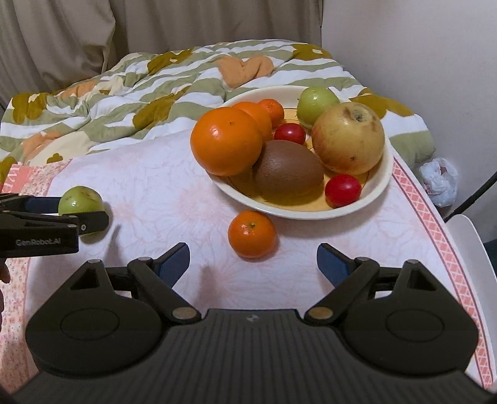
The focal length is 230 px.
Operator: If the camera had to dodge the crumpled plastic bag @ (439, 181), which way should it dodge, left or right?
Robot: left
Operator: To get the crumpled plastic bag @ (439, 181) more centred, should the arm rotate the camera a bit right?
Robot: yes
